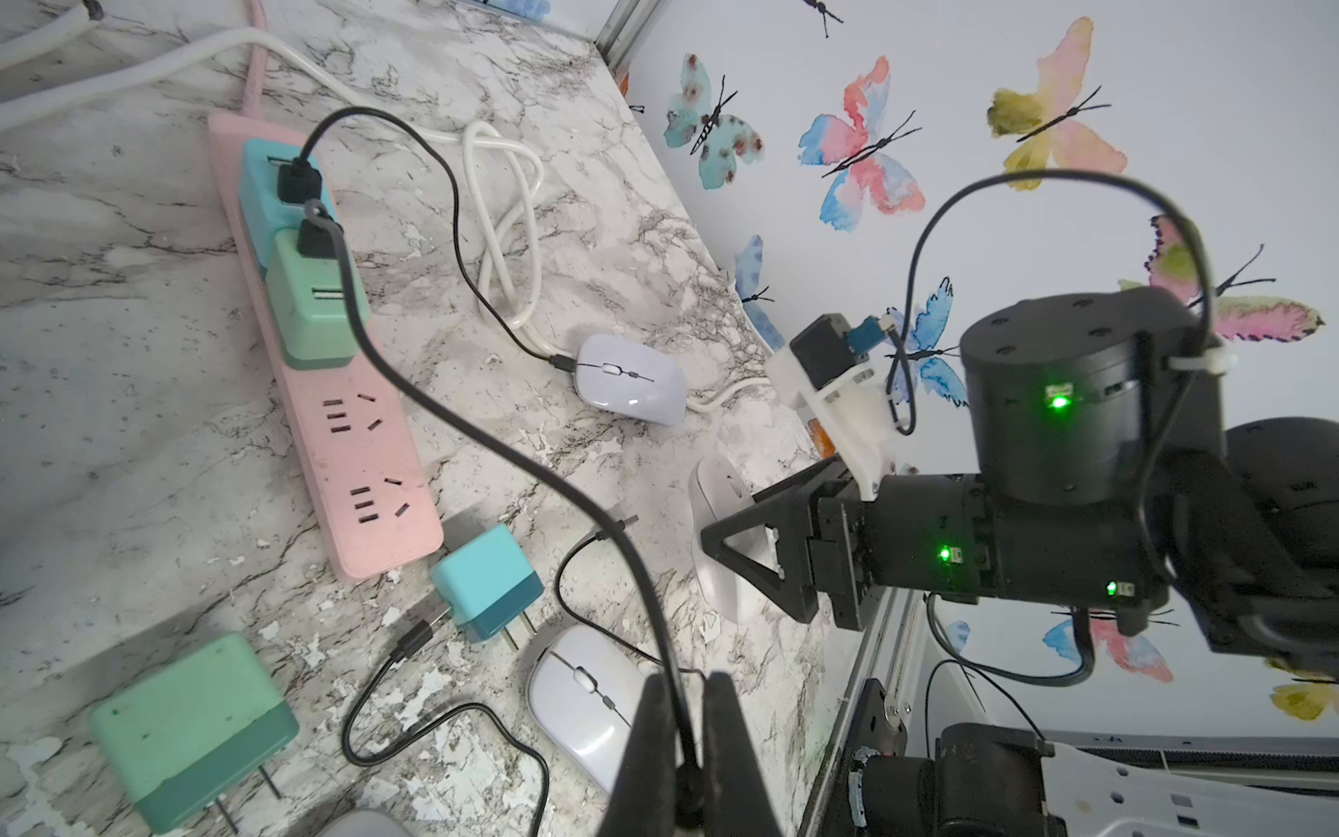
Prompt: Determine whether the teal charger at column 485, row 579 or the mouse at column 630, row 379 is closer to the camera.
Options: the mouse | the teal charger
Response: the teal charger

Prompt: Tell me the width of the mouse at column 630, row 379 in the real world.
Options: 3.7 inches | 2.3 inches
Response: 2.3 inches

